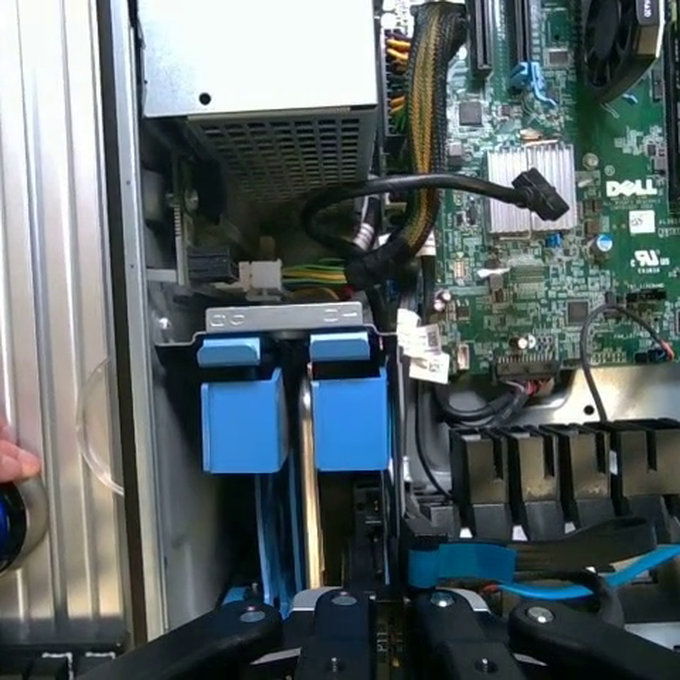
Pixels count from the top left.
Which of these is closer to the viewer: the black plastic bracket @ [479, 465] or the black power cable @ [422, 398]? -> The black plastic bracket.
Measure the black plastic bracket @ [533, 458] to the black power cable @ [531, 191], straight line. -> Roughly 107 mm.
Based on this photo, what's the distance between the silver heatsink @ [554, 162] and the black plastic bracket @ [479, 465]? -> Roughly 164 mm.
